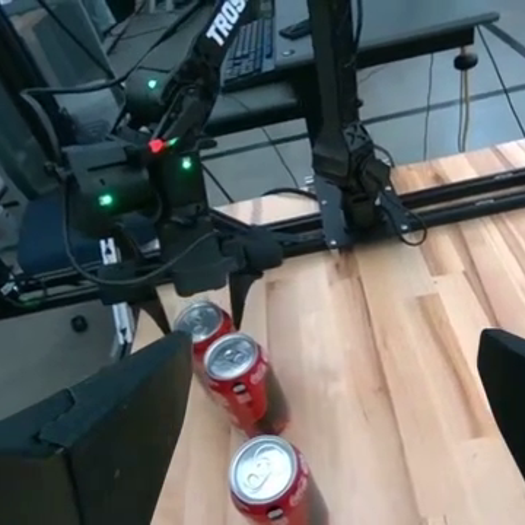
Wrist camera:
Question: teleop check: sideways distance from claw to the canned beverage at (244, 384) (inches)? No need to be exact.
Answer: 2 inches to the left

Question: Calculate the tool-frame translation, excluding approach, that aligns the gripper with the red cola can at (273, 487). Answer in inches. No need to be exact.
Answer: 1 inch to the left, then 9 inches down

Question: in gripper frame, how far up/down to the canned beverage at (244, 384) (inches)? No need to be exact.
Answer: 8 inches down

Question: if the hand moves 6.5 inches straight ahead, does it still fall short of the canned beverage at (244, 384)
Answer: yes

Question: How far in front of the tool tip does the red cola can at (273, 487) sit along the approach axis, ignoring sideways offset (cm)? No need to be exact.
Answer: approximately 18 centimetres

